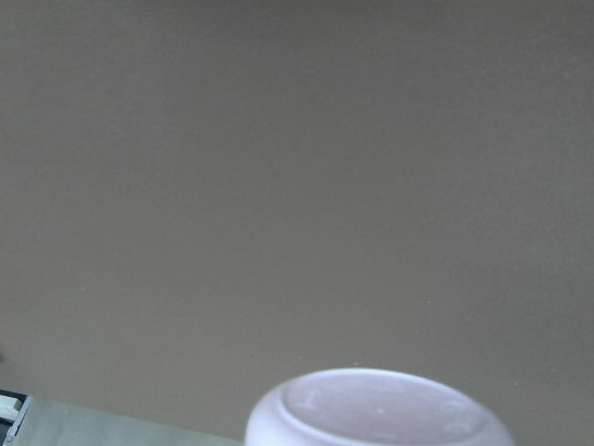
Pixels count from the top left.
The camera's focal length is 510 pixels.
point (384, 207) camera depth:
20.4 centimetres
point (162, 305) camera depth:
31.9 centimetres
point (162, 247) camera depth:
26.2 centimetres
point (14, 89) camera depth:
18.8 centimetres
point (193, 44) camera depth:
15.8 centimetres
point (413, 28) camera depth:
13.9 centimetres
